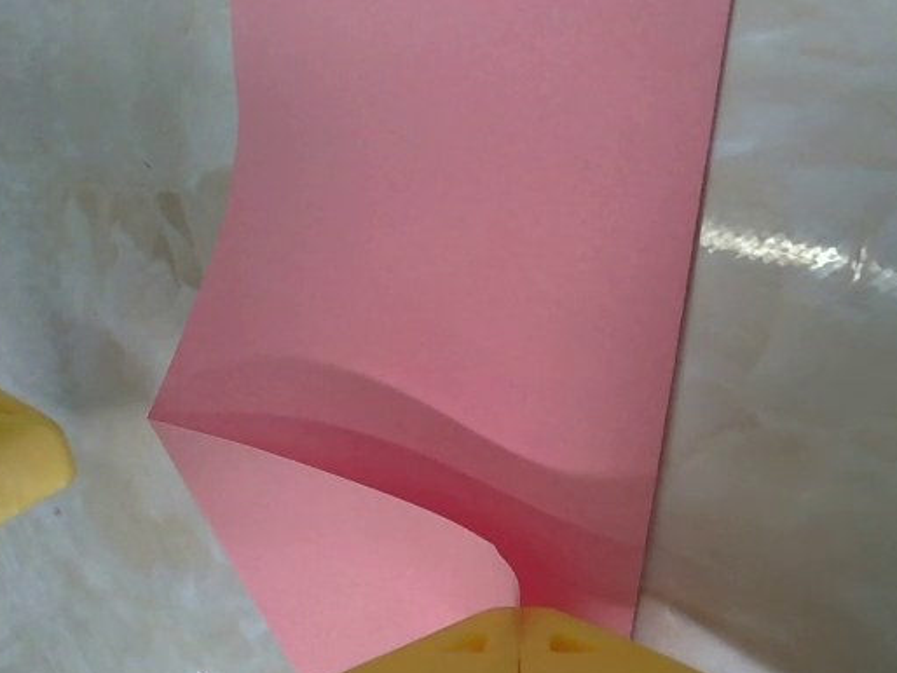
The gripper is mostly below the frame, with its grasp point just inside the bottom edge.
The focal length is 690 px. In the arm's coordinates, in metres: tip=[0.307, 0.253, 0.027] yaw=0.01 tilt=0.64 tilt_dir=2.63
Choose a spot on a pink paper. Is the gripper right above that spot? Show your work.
Pink paper: at (435, 319)
Going straight down, the gripper lands at: (581, 596)
Error right in the image ≈ -0.027 m
Error up in the image ≈ 0.042 m
Image right, in the arm's axes = (cos(yaw), sin(yaw)) = (cos(0.01), sin(0.01)) = (1.000, 0.010)
Image up, in the arm's axes = (-sin(yaw), cos(yaw)) = (-0.010, 1.000)
Move = error right · image right + error up · image up = -0.027 · (1.000, 0.010) + 0.042 · (-0.010, 1.000) = (-0.027, 0.042) m
New position = tip + move = (0.307, 0.253) + (-0.027, 0.042) = (0.280, 0.295) m
Distance to move = √((-0.027)² + 0.042²) = 0.050 m
Lined up (within 0.02 m)? 0.050 ≥ 0.02, so no
